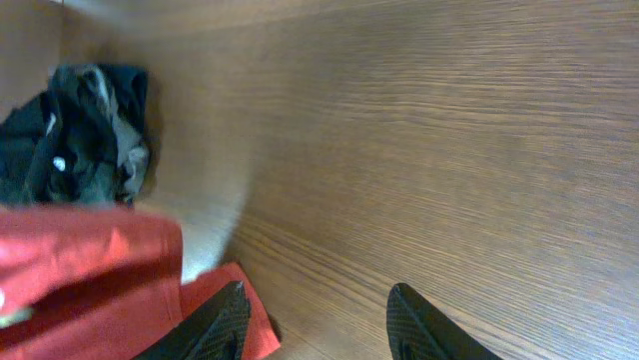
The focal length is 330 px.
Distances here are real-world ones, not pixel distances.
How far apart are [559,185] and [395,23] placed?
18.4 cm

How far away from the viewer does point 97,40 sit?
0.69 meters

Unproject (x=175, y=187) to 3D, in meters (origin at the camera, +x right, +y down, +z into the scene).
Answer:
(-0.217, 0.013, 0.496)

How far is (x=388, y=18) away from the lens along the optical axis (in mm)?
290

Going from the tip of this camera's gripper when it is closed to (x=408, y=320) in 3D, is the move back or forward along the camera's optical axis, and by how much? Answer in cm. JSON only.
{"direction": "back", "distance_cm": 1.9}

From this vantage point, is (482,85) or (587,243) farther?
(482,85)

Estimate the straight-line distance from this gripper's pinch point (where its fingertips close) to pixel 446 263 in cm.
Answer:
19.6

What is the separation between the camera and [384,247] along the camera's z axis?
11.39 inches

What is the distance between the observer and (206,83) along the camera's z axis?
45.3 centimetres

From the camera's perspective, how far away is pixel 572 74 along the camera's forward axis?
0.21m

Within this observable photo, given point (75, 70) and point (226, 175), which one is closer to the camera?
point (226, 175)

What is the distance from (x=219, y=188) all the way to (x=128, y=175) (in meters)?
0.22

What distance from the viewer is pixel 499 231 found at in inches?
9.28

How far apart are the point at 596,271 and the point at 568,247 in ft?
0.06

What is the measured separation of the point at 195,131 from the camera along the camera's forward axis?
466mm

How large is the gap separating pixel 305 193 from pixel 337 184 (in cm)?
4.2

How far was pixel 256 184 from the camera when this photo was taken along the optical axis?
39.0cm

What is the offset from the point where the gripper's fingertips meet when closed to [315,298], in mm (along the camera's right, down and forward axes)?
(-1, 88, 239)

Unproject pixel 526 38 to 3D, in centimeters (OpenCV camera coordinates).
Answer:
(14.9, -9.9, 22.7)

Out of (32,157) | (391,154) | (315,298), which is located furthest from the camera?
(32,157)

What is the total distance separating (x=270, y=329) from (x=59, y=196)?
0.41 metres

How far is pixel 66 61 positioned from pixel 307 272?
0.87 meters

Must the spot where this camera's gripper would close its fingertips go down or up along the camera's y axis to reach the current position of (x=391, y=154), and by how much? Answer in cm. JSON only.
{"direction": "up", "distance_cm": 5.6}

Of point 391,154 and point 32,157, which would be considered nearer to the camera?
point 391,154

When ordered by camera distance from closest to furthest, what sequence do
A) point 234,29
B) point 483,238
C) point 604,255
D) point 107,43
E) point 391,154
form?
point 604,255, point 483,238, point 391,154, point 234,29, point 107,43

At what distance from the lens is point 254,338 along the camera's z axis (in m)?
0.36

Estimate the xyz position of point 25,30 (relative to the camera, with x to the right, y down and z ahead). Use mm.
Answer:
(-698, -355, 771)
